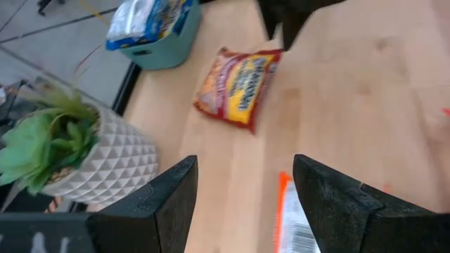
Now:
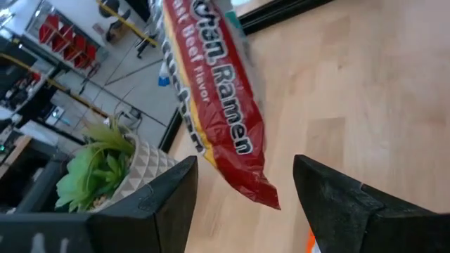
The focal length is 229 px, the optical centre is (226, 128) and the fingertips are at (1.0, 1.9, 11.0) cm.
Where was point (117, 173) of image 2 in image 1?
[82, 142]
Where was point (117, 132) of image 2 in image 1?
[76, 97]
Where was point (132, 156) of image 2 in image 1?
[96, 124]
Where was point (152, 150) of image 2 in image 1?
[115, 117]
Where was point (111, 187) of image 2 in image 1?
[77, 157]
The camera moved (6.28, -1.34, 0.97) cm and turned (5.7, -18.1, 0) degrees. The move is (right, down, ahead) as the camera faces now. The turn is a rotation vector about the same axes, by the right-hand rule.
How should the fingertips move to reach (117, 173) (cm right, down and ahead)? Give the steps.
Match in image 1: (82, 142)
Lens distortion: small
Without the rotation = (82, 142) rotated by (-5.7, 18.1, 0) degrees = (168, 162)
Shift in x = 168 - 117 = 51 px
Pixels from centre = 168 - 226 = -58 px
Depth = (focal length × move right - pixels from centre × move ahead) / shift = (229 × 6.28 - (-58) × 0.97) / 51 = (1438.12 - (-56.26)) / 51 = 1494.38 / 51 = 29.3 cm
Right of the camera ≈ -14.1 cm
Down from the camera ≈ 5.9 cm
Offset = (right, down, depth) - fingertips = (-14.1, 5.9, 29.3) - (1.0, 1.9, 11.0) = (-15.1, 4.0, 18.3) cm
Would the fingertips close on that exact spot? no
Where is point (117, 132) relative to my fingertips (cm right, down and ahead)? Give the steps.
Match in image 1: (76, 97)
Lens distortion: small
Without the rotation = (76, 97) rotated by (-5.7, 18.1, 0) degrees = (165, 123)
Shift in x = 165 - 117 = 48 px
Pixels from centre = 165 - 226 = -61 px
Depth = (focal length × move right - pixels from centre × move ahead) / shift = (229 × 6.28 - (-61) × 0.97) / 48 = (1438.12 - (-59.17)) / 48 = 1497.29 / 48 = 31.2 cm
Right of the camera ≈ -15.1 cm
Down from the camera ≈ 0.5 cm
Offset = (right, down, depth) - fingertips = (-15.1, 0.5, 31.2) - (1.0, 1.9, 11.0) = (-16.1, -1.4, 20.2) cm
Would the fingertips close on that exact spot? no
